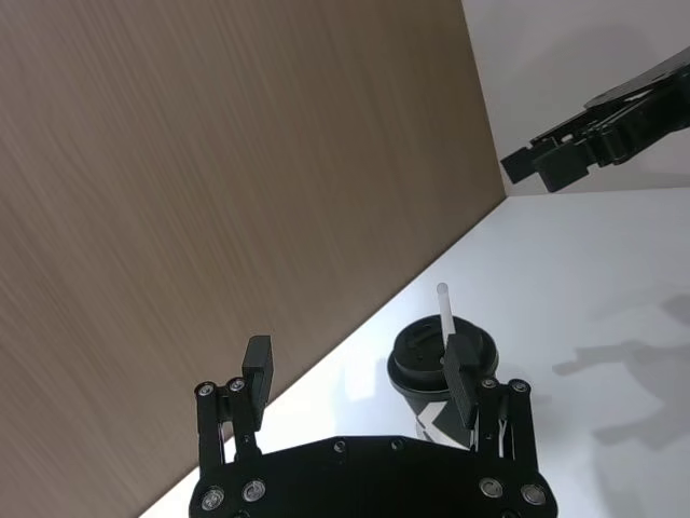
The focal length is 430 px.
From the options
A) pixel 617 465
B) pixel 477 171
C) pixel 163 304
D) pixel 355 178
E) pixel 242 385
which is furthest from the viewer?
pixel 477 171

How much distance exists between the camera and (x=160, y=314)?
423 millimetres

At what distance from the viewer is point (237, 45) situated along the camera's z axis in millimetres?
450

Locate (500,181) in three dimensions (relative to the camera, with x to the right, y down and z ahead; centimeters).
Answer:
(31.6, -16.0, 85.4)

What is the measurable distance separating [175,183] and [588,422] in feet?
1.421

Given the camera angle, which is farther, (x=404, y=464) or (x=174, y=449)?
(x=174, y=449)

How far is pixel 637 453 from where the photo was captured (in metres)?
0.315

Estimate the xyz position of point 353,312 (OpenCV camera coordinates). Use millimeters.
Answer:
(13, 73, 606)

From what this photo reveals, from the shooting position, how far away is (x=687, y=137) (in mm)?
624

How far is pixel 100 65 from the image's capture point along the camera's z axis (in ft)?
1.205

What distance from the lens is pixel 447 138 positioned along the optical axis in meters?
0.716

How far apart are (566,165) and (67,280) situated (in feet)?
1.274

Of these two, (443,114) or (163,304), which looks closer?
(163,304)

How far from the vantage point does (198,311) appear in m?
0.450

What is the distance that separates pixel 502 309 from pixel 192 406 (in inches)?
15.12

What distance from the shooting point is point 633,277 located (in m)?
0.513

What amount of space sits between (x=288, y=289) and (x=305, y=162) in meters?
0.158

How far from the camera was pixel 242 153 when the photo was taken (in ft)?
1.529

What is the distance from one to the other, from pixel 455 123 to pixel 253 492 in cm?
71.8

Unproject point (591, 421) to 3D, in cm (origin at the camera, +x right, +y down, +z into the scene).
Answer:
(20.7, 13.4, 35.1)

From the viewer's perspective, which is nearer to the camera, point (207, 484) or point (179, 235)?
point (207, 484)

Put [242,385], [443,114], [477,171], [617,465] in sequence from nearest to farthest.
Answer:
[242,385], [617,465], [443,114], [477,171]

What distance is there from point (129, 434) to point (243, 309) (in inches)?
6.54
